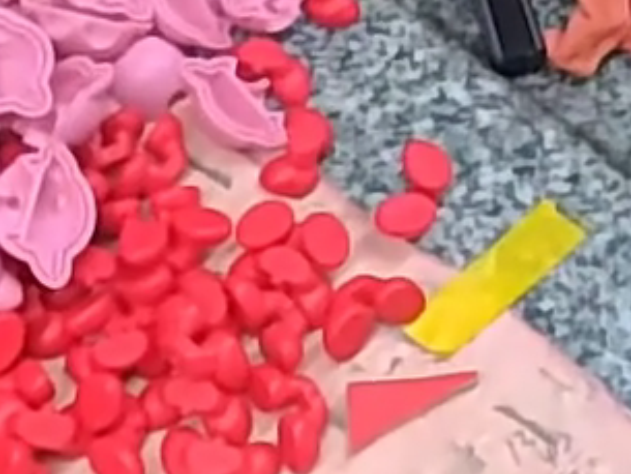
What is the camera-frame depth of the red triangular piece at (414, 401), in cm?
37.1
